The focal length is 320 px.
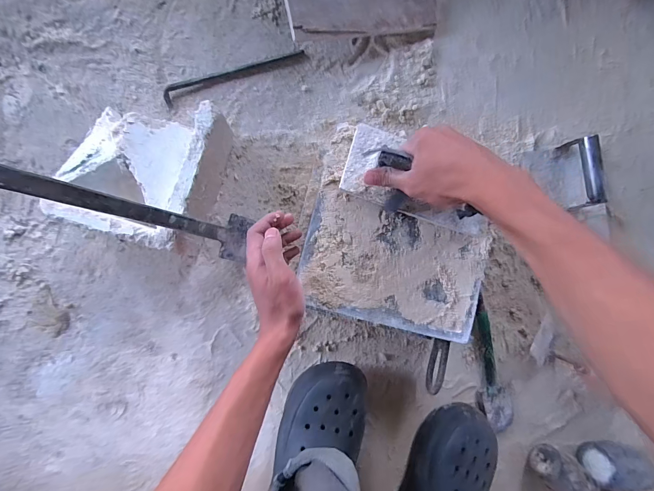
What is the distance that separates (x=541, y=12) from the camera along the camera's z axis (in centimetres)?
56.9

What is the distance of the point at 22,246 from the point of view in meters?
0.48

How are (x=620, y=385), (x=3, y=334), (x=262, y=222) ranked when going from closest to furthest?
(x=620, y=385), (x=262, y=222), (x=3, y=334)

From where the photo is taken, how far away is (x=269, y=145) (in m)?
0.52

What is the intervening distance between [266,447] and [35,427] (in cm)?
33.4

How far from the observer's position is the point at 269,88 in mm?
521

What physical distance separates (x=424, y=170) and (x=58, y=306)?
0.54 meters

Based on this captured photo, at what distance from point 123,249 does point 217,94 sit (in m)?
0.28

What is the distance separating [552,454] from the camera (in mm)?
530

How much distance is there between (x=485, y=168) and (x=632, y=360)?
0.18 m

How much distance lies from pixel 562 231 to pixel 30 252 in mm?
669

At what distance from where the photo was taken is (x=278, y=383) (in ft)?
1.65

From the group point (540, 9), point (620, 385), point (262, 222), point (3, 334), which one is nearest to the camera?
point (620, 385)

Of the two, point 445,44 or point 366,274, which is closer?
point 366,274

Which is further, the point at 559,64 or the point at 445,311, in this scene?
the point at 559,64

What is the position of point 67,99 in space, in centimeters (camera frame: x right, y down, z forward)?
(-40.3, -22.6, 50.3)

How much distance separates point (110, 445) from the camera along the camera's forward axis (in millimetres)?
469

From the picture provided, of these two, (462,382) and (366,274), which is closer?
(366,274)

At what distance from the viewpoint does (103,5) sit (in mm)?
511

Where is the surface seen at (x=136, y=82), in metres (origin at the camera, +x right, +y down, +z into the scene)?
(-0.300, -0.256, 0.508)

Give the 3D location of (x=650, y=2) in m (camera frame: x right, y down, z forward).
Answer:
(0.591, -0.444, 0.592)

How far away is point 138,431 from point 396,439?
393mm

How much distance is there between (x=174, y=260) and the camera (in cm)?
49.2
